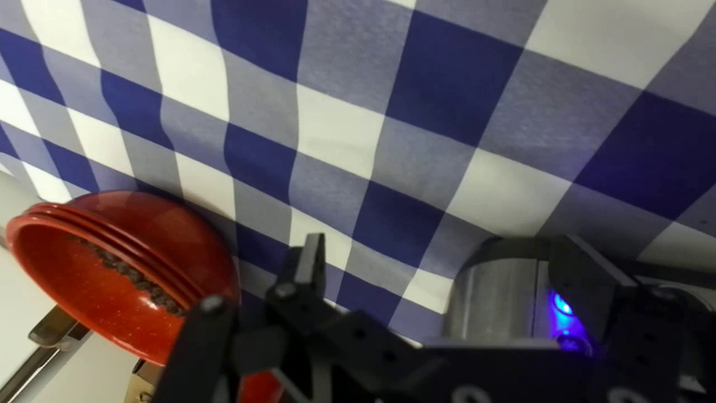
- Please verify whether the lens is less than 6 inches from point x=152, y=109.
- no
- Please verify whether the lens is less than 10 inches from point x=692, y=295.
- yes
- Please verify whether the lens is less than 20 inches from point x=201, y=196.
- yes
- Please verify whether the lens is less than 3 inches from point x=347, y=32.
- no
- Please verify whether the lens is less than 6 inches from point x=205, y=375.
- yes
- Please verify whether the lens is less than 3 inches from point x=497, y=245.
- no
